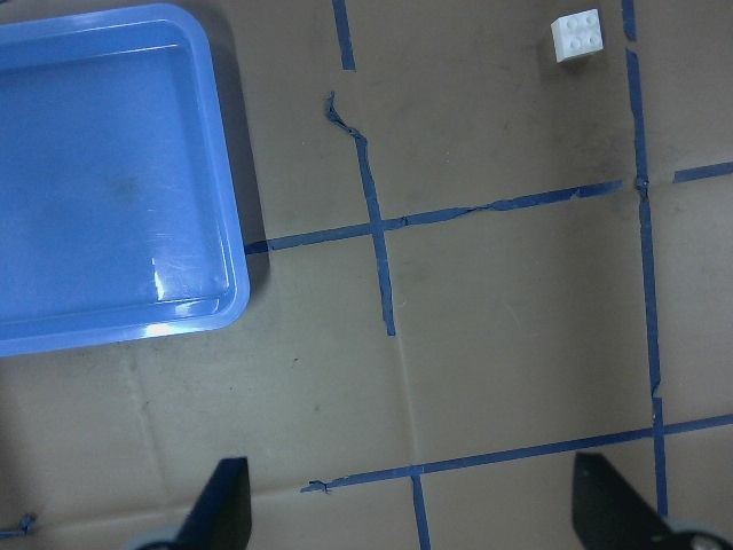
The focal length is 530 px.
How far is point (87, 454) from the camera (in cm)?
50.8
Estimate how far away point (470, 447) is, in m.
0.510
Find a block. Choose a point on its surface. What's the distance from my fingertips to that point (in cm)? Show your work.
Where the fingertips would meet: pixel (409, 470), depth ≈ 16.0 cm
Block: pixel (576, 31), depth ≈ 42.4 cm
Ahead = object depth − fingertip depth = 42.4 − 16.0 = 26.4 cm
Right of the fingertips ≈ 15.2 cm
Down from the fingertips ≈ -25.3 cm
Straight-line distance = √(ahead² + right² + down²) = √(26.4² + 15.2² + (-25.3)²) = 39.6 cm
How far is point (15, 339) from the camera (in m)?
0.456
